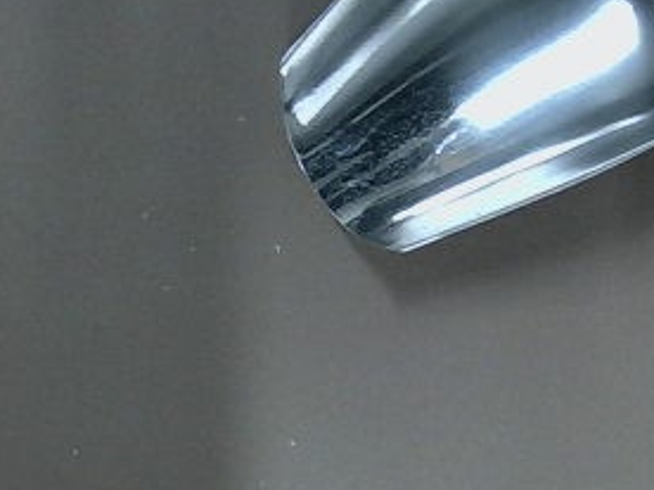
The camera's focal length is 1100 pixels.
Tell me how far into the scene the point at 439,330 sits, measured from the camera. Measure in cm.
It's roughly 35.6 centimetres from the lens.
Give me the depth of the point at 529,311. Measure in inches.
14.0 inches from the camera.
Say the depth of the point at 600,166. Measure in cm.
About 32.4 centimetres from the camera.
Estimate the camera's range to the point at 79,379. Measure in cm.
Approximately 36.4 centimetres.
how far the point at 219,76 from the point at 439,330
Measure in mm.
They're about 109 millimetres apart.
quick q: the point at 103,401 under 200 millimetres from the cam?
no
